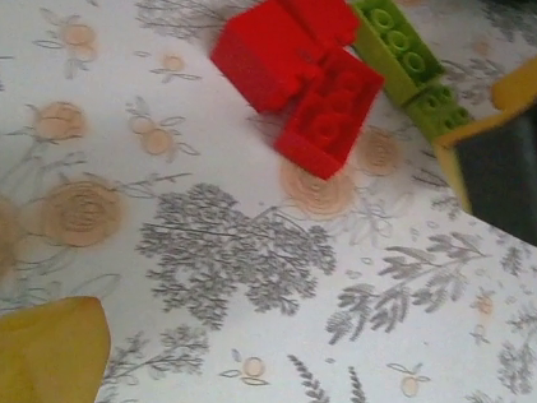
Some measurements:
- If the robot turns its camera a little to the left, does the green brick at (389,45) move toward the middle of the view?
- No
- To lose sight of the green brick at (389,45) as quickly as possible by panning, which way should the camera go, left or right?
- Left
